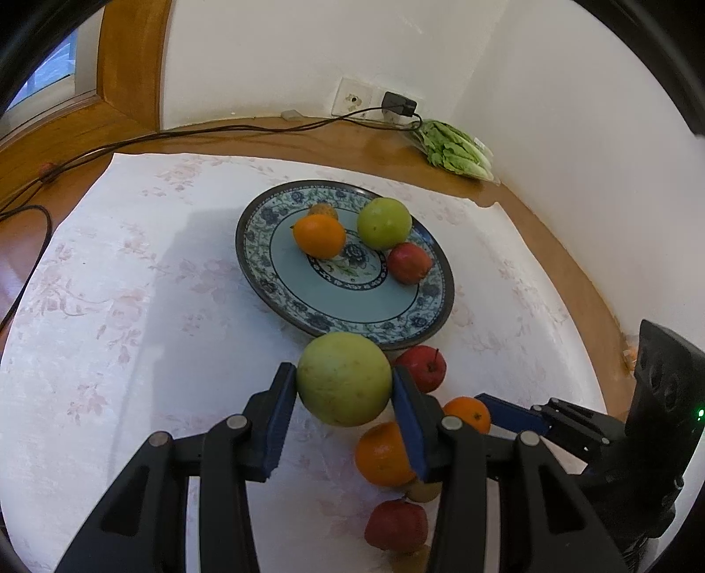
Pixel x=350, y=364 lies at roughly 0.102 meters from the camera.
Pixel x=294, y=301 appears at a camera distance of 0.169 meters.
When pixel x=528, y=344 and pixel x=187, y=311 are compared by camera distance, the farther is pixel x=528, y=344.
